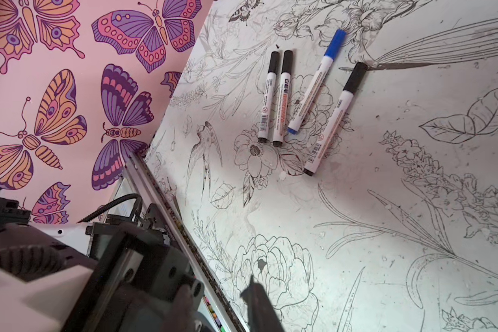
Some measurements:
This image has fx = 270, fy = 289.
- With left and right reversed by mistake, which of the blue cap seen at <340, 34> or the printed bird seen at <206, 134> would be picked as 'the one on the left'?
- the blue cap
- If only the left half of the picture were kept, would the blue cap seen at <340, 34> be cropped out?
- yes
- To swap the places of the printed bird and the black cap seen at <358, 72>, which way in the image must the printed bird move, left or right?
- right
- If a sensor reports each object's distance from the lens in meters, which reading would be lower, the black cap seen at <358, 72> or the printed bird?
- the black cap
